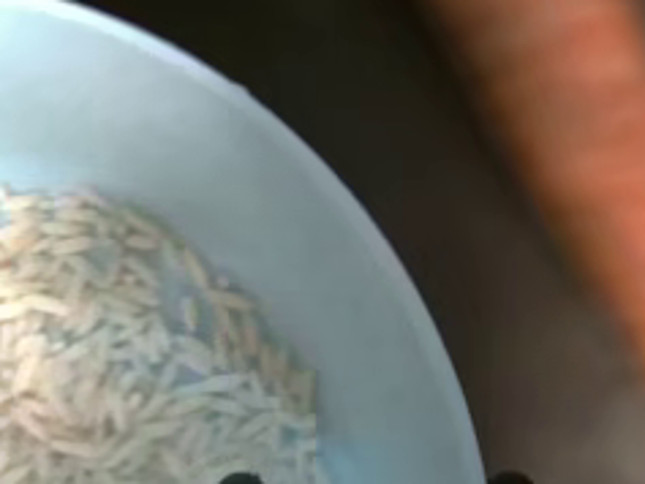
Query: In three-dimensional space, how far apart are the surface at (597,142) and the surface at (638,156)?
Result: 0.5 centimeters
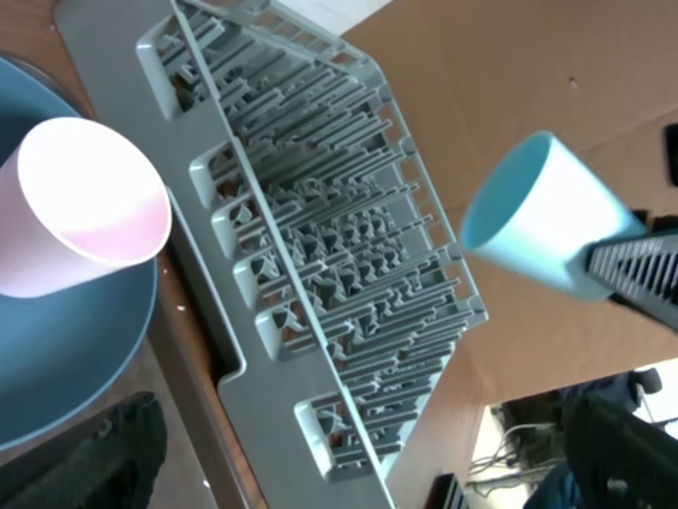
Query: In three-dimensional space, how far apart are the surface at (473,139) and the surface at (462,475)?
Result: 59.1 centimeters
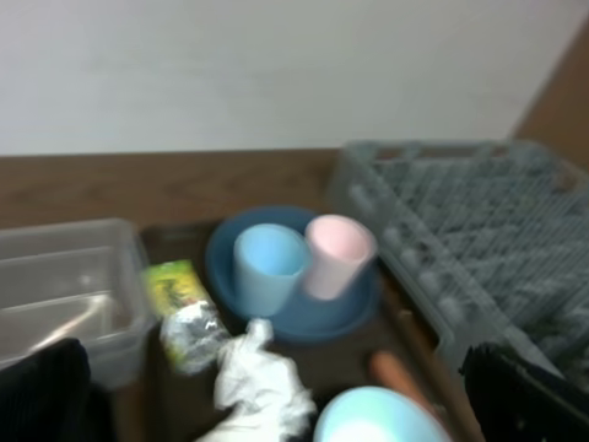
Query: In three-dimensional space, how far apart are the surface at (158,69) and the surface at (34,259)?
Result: 32.9 centimeters
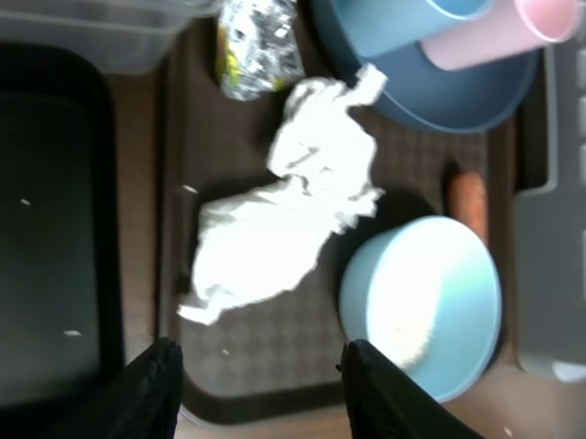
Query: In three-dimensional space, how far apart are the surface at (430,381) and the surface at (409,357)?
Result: 2.0 centimeters
